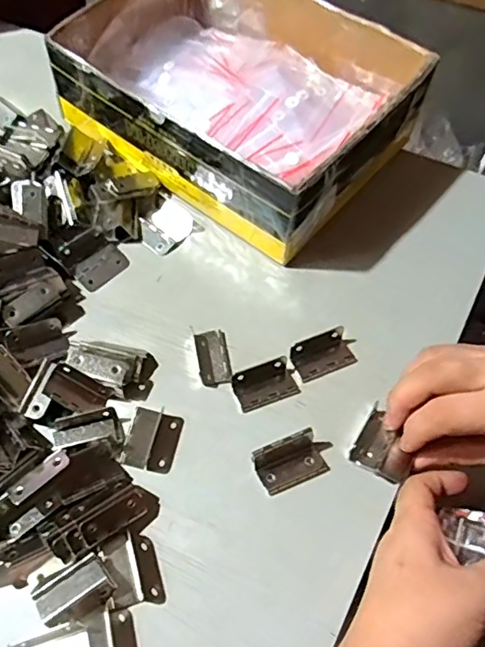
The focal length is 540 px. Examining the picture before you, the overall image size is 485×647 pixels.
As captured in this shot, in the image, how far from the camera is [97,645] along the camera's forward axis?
278 mm

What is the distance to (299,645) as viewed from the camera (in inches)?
11.28

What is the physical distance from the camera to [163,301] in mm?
408

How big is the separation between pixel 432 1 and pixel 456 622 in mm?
2209

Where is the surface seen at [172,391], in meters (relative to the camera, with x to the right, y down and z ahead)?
(-0.048, 0.047, 0.368)

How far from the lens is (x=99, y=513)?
0.983ft

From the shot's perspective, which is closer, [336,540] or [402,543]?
[402,543]

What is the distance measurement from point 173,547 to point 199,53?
411mm

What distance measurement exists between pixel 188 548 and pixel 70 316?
0.190 metres

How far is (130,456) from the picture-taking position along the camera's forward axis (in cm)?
34.0

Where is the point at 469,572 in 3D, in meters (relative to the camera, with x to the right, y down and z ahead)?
(0.112, 0.123, 0.267)

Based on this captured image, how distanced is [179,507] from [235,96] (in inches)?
12.69

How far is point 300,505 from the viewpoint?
32.7cm

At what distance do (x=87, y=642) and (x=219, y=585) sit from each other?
0.080 metres

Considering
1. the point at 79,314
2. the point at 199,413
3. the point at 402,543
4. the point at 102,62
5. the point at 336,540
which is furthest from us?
the point at 102,62

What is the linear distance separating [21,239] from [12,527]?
0.656 ft

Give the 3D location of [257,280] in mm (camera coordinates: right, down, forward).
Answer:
(10, -31, 422)

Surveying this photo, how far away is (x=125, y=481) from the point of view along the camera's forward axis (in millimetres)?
330

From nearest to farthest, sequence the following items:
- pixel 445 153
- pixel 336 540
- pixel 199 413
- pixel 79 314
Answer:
pixel 336 540 < pixel 199 413 < pixel 79 314 < pixel 445 153

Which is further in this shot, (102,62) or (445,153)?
(445,153)

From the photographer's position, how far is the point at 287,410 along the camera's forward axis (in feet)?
1.190

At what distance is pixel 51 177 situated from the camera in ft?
1.413

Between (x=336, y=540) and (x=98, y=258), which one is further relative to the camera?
(x=98, y=258)
